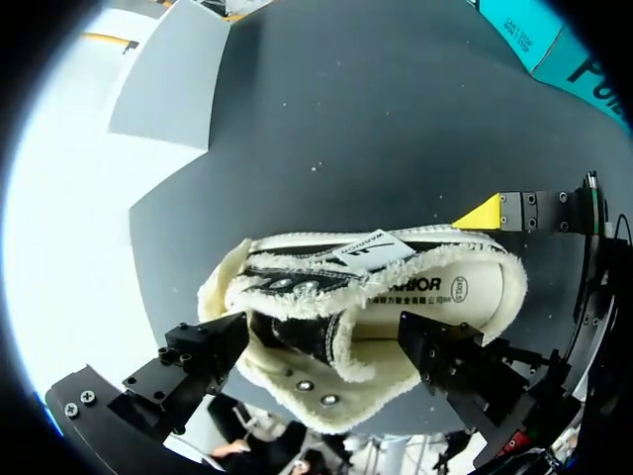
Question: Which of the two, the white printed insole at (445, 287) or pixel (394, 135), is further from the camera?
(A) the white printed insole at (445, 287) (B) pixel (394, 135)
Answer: B

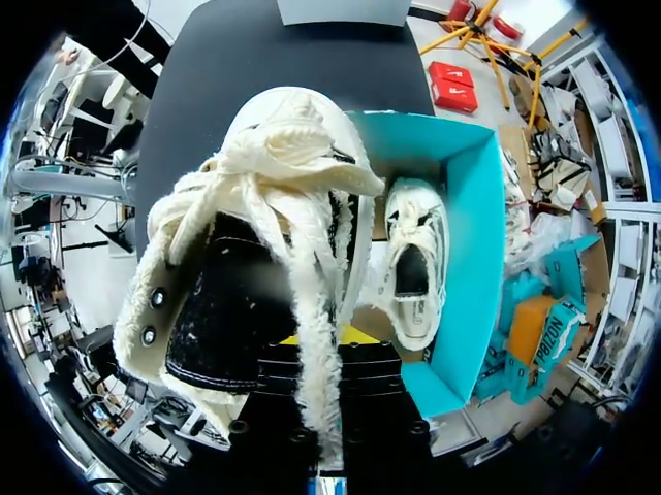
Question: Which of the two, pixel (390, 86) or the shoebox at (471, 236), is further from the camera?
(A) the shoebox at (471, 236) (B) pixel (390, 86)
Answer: B

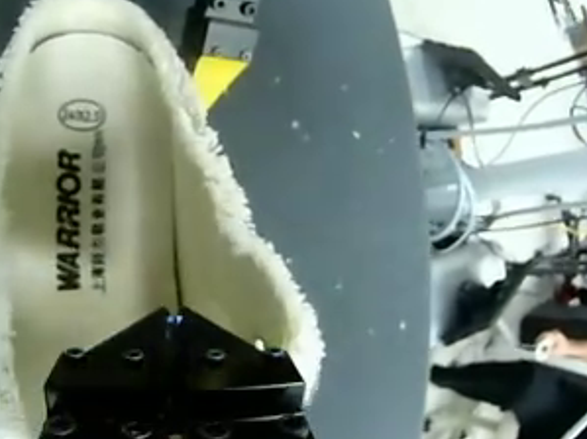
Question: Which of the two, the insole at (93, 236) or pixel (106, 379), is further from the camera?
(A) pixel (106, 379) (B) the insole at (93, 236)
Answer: B

